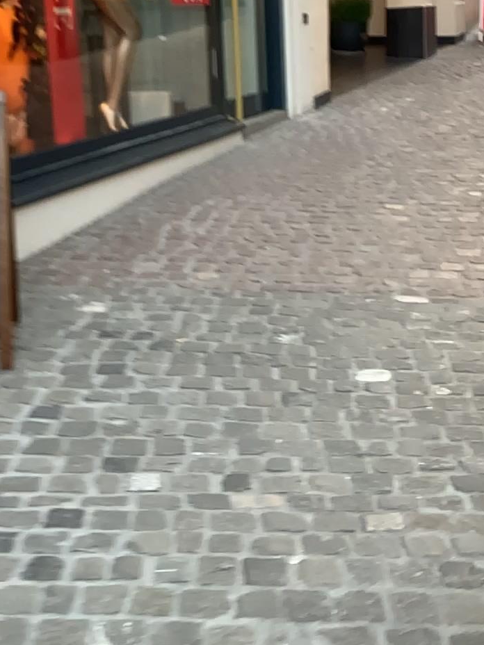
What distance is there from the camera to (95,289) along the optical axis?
13.6 ft

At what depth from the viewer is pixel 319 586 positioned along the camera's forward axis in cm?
230

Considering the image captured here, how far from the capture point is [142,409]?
3114mm

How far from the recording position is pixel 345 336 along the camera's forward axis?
12.0 feet

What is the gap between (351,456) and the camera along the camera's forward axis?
284 cm

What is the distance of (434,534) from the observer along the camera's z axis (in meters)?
2.49
